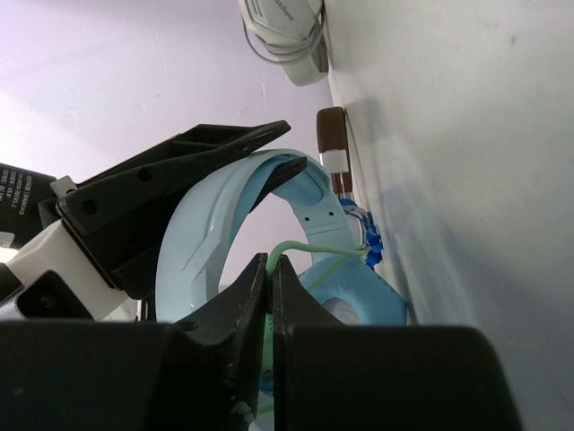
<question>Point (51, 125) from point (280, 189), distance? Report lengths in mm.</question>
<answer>approximately 809 millimeters</answer>
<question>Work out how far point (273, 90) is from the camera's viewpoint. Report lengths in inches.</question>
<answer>approximately 30.0 inches</answer>
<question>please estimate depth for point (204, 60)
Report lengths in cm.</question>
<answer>approximately 73.0 centimeters</answer>
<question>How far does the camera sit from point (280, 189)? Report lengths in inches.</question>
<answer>approximately 9.6 inches</answer>
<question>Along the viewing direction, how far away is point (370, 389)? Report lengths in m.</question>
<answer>approximately 0.031 meters</answer>
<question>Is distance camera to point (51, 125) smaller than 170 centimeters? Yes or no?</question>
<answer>yes</answer>
